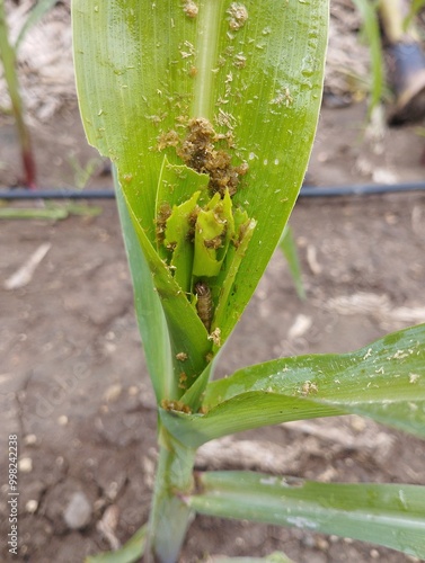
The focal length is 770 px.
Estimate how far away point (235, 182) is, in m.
0.32
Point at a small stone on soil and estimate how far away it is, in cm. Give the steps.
Pixel: (78, 511)
Opposite edges: (74, 528), (80, 491)
Apparent size = sqrt((80 - 74)^2 + (528 - 491)^2) = 37 px
Real size ≈ 2.2 cm
Depth = focal length * real size / apparent size = 770 * 2.2 / 37 = 45.8 cm
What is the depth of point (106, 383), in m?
0.53
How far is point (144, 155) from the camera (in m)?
0.32
